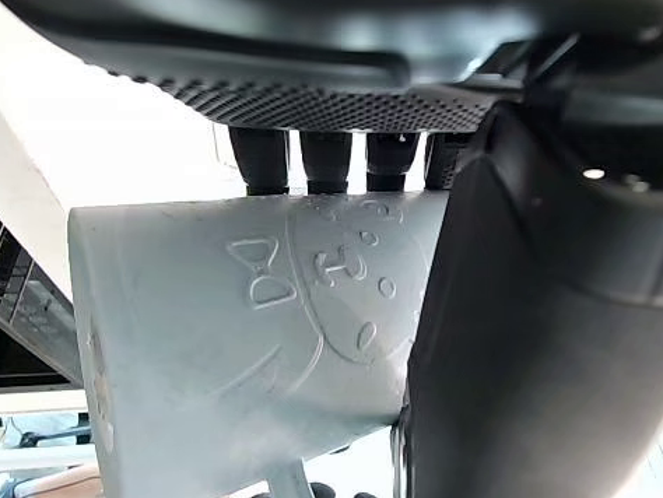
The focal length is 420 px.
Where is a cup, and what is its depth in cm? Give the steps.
Position in the image: (242, 358)
Edges: (256, 198), (273, 470)
Size in the image = √((273 − 256)² + (470 − 198)²) = 273 px
Real size ≈ 6.3 cm
Distance = focal length × real size ÷ size in the image = 420 × 6.3 ÷ 273 = 9.7 cm
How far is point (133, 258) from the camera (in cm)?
8.7
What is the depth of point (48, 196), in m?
0.249
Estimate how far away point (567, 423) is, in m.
0.057
